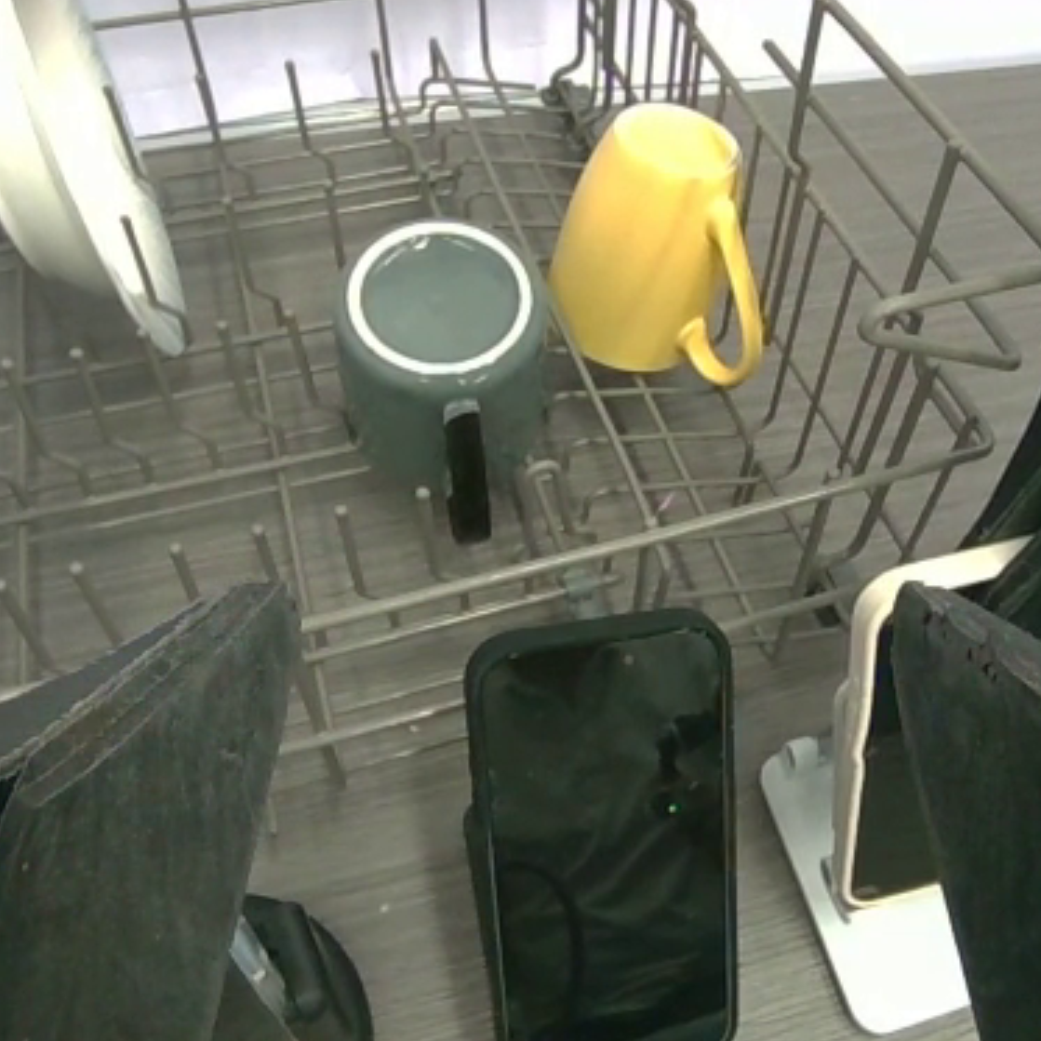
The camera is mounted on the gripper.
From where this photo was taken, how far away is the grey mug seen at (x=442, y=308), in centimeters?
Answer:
43 cm
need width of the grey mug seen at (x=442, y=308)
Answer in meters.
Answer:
0.08 m
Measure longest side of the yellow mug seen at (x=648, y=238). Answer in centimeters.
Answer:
12 cm
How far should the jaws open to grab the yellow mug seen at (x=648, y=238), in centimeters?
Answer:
9 cm
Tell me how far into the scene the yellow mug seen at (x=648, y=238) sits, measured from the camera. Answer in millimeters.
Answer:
469 mm
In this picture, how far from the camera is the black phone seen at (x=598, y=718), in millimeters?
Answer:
301 mm
